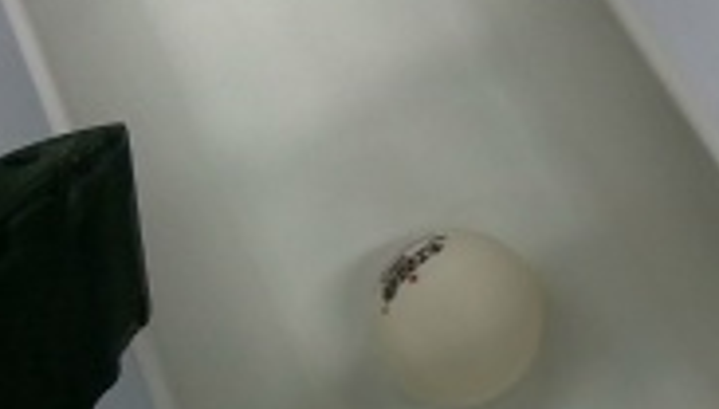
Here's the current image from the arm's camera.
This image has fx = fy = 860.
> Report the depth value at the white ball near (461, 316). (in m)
0.186 meters
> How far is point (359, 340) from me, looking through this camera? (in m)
0.225 meters
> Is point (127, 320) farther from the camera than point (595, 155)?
No
